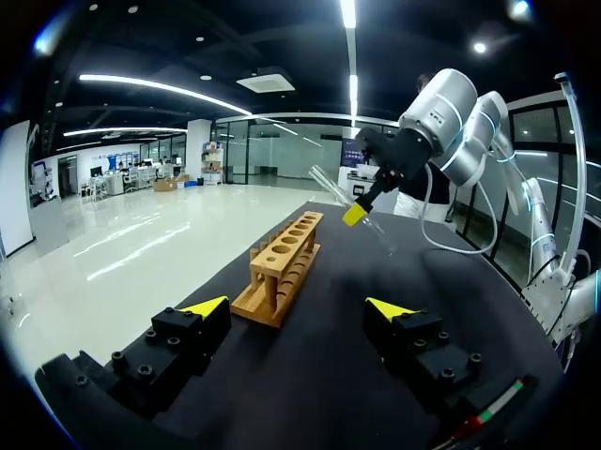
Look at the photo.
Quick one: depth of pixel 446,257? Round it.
45 cm, roughly.
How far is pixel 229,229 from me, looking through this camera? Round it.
I'd estimate 283 cm.
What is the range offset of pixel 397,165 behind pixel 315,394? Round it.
The gap is 13 cm.
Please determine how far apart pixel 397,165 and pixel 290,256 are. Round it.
20 cm or so.
